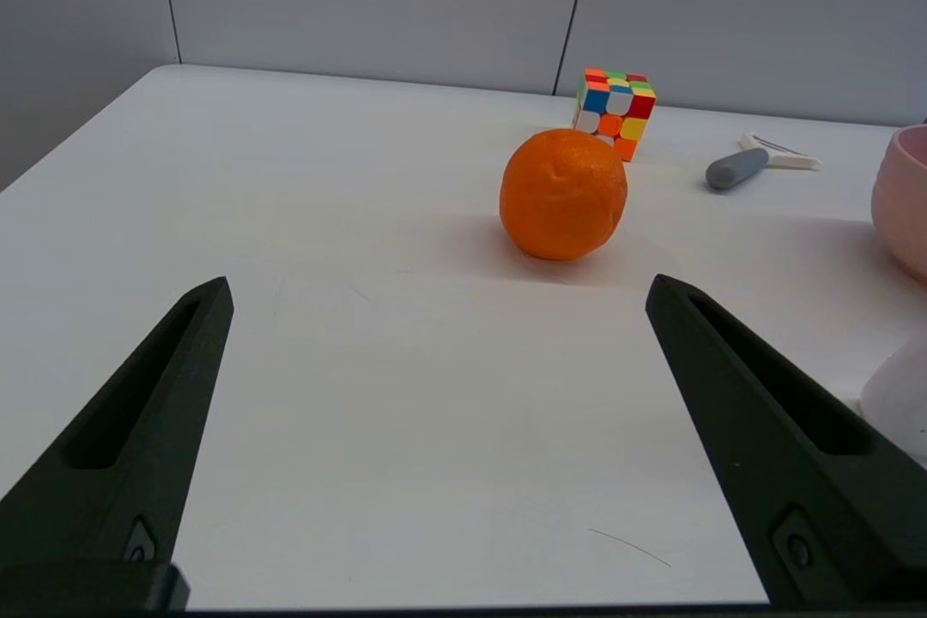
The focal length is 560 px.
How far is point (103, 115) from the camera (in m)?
0.481
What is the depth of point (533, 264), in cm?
35.0
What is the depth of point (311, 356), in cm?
27.7
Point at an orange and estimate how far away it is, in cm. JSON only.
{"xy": [563, 185], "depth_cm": 30.8}
